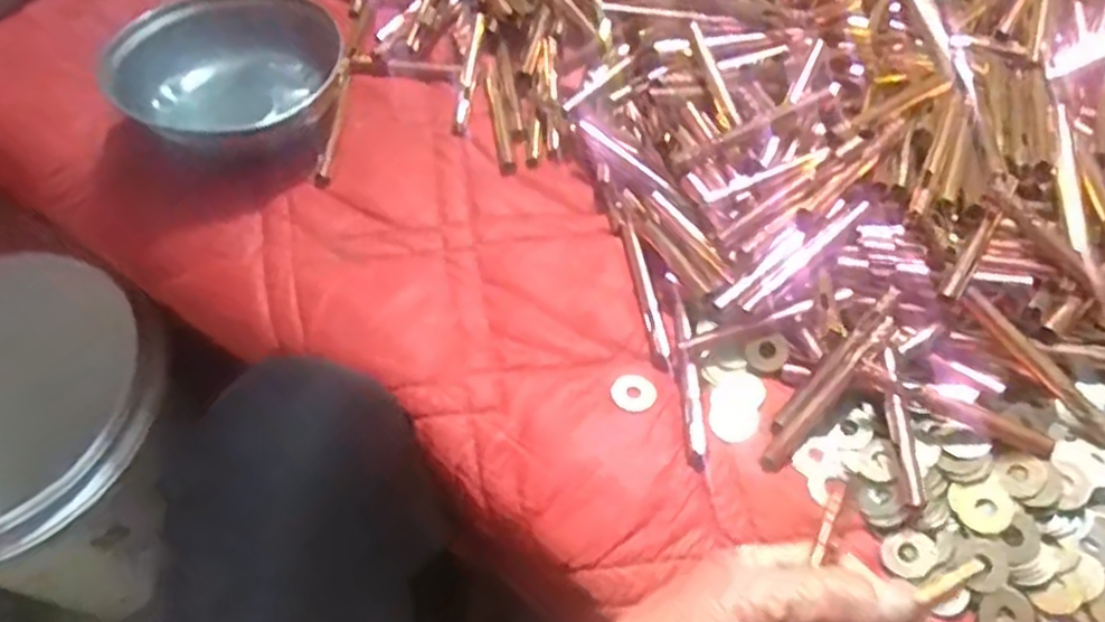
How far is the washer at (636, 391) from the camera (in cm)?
40.5
